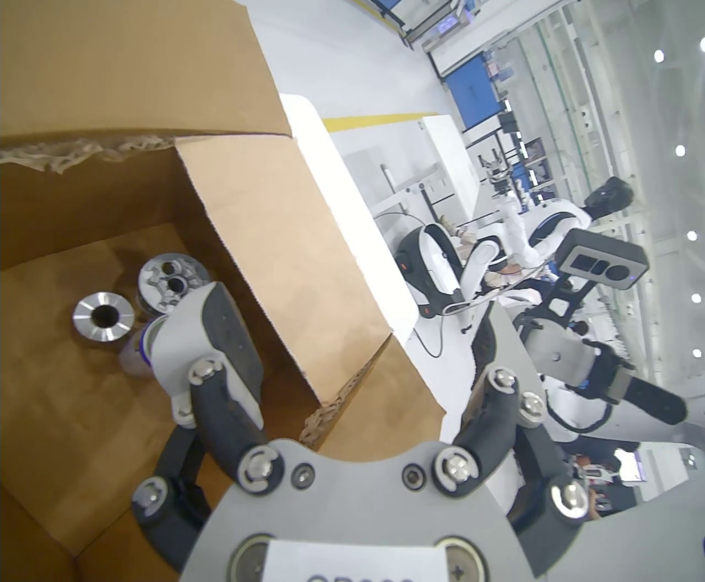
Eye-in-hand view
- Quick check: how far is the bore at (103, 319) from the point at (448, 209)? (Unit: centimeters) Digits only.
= 319.2
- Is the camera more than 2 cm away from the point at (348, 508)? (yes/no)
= Yes
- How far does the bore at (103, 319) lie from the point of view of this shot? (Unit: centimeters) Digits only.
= 20.1
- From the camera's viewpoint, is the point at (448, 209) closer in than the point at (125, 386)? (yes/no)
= No
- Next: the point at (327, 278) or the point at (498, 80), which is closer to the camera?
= point at (327, 278)
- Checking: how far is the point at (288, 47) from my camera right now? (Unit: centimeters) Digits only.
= 175.7
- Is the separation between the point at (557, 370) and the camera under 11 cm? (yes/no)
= No
